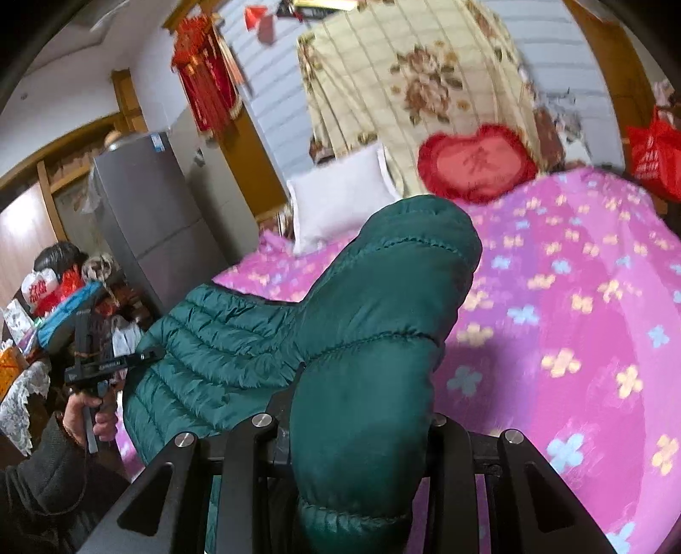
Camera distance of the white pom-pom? No white pom-pom in view, so I can't say.
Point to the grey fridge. <158, 213>
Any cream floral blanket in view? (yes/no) yes
